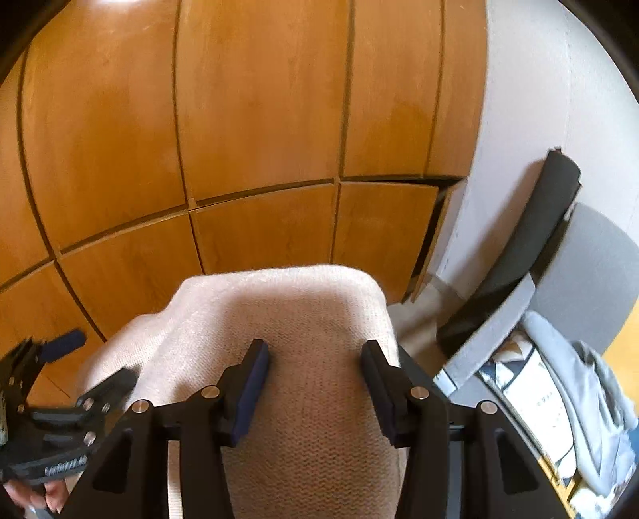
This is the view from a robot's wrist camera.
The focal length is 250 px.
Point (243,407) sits 7.6 cm from the camera.
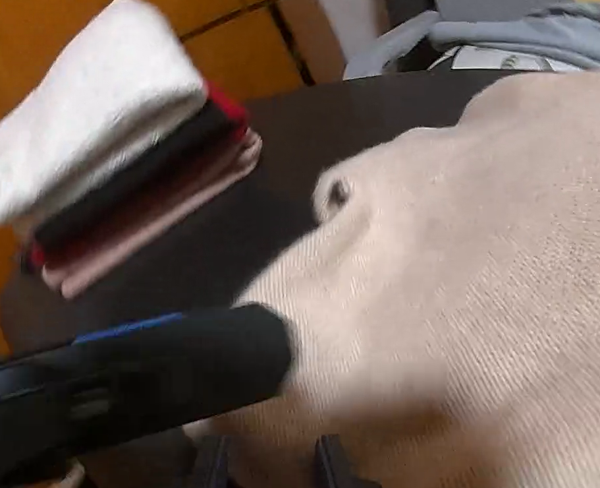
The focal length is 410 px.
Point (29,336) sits 33.7 cm from the camera.
